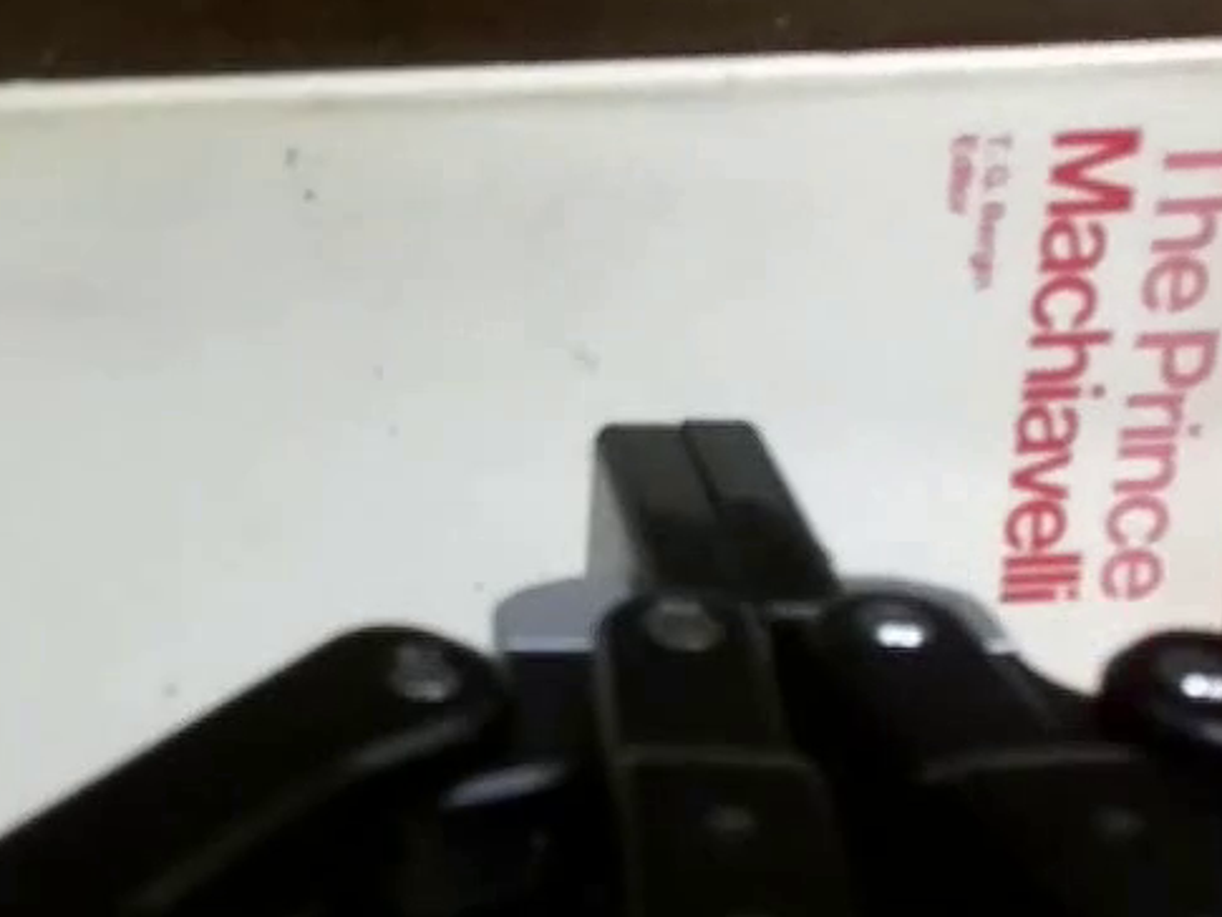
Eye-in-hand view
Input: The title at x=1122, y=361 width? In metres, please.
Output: roughly 0.023 metres
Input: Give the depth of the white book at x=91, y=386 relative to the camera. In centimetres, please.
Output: roughly 20.8 centimetres
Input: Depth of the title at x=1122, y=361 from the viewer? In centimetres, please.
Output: roughly 21.5 centimetres
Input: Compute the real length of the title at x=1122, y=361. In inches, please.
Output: roughly 2.1 inches
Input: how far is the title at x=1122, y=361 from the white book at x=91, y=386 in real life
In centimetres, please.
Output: roughly 11.9 centimetres
